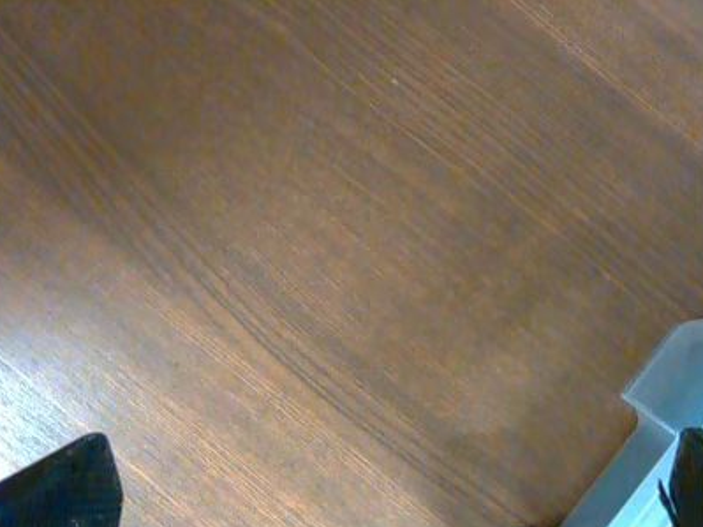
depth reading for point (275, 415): 35.8 cm
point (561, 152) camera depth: 35.1 cm
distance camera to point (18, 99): 38.8 cm
